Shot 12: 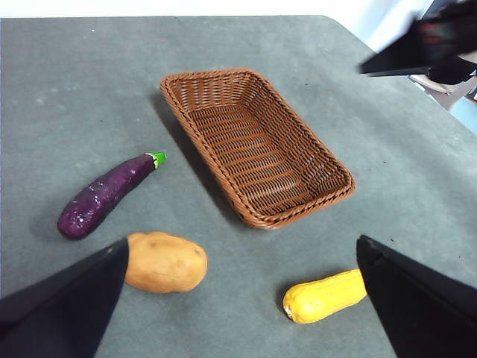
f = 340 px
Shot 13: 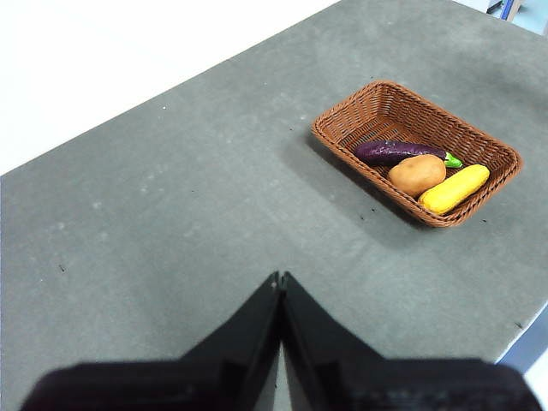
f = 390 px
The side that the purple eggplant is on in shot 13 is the right.
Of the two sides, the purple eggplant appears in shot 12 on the left.
